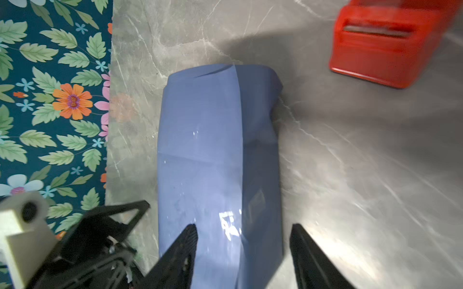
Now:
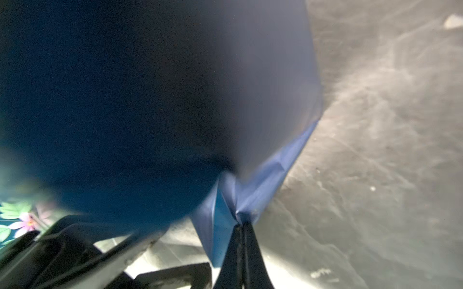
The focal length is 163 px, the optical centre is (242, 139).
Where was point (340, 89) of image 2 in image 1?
[283, 262]
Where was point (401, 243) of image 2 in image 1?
out of view
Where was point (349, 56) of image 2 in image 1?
[287, 253]
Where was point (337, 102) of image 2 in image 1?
[282, 266]
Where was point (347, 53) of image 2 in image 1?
[287, 252]
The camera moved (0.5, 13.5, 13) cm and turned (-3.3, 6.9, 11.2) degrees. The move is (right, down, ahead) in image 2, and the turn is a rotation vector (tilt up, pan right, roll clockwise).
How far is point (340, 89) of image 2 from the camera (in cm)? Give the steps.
Match in image 1: (283, 262)
Lens distortion: small, but non-square pixels can throw off triangulation
Depth ~ 7.2 cm
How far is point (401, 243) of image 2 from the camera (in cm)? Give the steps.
Match in image 1: out of view, so can't triangulate
Depth ~ 7.0 cm
